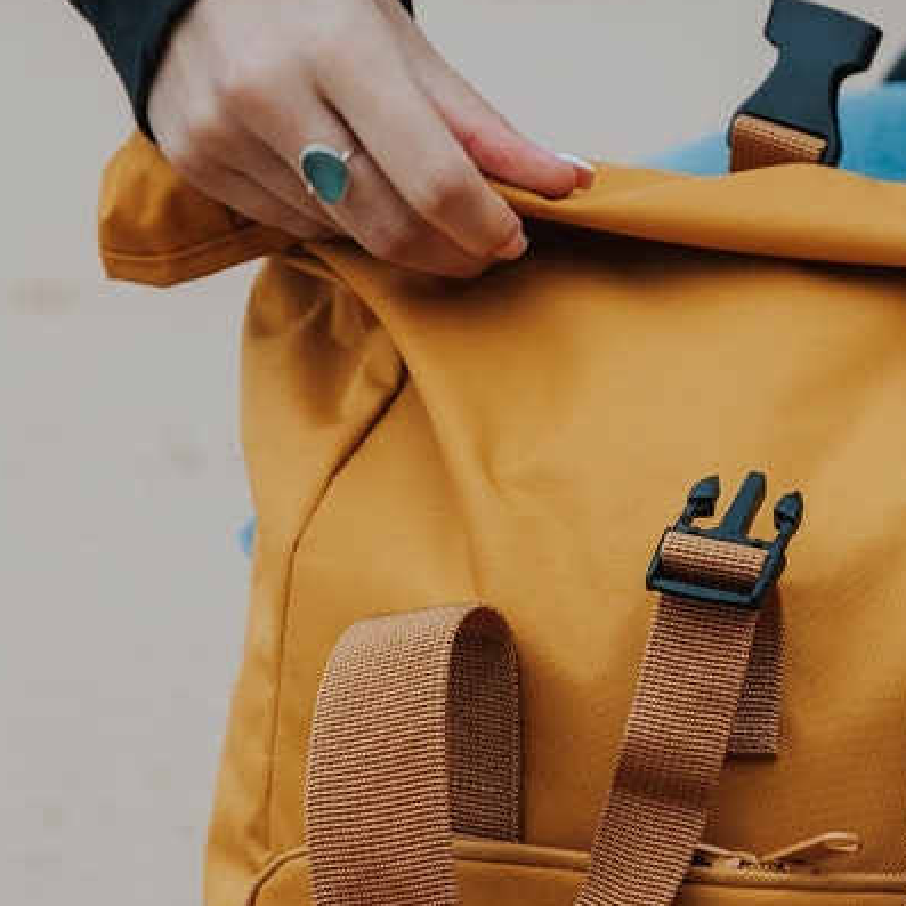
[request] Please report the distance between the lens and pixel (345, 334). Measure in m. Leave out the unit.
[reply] 1.26
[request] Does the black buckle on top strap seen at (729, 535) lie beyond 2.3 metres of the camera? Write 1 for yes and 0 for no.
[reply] 0
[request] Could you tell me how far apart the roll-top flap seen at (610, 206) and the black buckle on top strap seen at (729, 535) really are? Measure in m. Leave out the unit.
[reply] 0.11
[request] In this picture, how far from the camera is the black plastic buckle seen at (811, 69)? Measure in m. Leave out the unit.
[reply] 1.28
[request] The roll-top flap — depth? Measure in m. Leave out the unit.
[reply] 1.21
